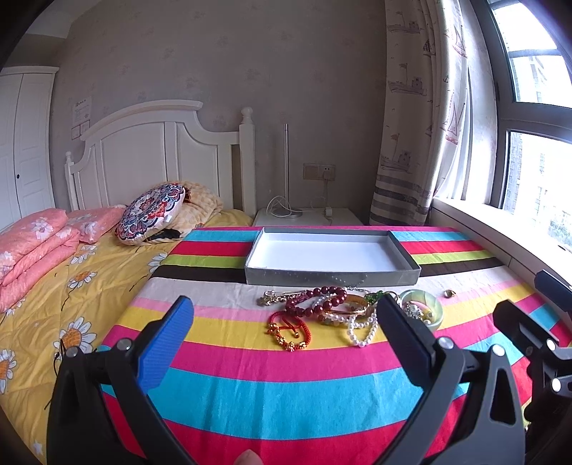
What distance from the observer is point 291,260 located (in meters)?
0.408

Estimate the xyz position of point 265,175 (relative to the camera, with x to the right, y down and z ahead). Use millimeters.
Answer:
(-105, -327, 1164)

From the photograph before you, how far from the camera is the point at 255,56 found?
2.959 feet

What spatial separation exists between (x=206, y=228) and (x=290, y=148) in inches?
29.30

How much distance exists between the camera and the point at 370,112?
1.020 meters

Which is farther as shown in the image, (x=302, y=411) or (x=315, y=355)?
(x=315, y=355)

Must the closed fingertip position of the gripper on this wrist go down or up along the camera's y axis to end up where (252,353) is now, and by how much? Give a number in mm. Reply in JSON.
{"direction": "down", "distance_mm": 98}

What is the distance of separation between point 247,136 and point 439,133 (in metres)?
0.868

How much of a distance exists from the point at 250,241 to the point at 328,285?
22.7 cm

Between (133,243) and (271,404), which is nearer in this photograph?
(271,404)

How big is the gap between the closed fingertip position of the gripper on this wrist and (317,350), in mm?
142

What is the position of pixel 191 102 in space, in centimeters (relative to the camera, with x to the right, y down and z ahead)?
(-49.9, -71.0, 94.7)

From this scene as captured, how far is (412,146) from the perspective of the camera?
781 mm

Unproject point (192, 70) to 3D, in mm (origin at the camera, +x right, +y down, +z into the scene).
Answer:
(-530, -939, 913)

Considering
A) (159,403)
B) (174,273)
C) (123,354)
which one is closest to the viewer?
(123,354)

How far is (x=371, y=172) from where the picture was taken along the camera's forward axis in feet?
3.801

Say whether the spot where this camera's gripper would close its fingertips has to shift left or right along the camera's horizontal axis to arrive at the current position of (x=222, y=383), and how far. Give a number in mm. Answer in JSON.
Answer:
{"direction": "left", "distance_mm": 64}

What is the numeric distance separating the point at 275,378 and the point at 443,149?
823mm

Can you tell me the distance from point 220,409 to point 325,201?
116.2 centimetres

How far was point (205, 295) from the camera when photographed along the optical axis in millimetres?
315

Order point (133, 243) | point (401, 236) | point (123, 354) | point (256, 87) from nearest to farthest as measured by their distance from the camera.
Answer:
point (123, 354) → point (401, 236) → point (133, 243) → point (256, 87)

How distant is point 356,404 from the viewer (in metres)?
0.158

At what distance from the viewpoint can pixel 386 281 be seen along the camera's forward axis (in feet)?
1.065

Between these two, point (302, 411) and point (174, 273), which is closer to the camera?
point (302, 411)

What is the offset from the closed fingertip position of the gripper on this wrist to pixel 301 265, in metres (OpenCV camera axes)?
(0.029, 0.019, 0.260)

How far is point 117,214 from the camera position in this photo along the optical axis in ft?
3.420

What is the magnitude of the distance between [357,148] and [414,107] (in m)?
0.430
